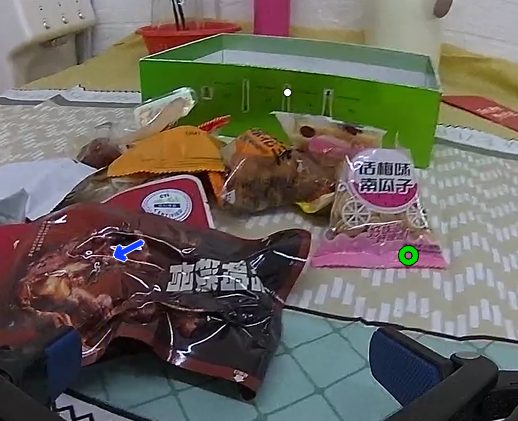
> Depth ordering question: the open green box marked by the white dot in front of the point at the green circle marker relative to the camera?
no
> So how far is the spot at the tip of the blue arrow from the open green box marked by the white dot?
That's roughly 22.9 centimeters.
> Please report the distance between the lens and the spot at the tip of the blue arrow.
20.1 centimeters, roughly.
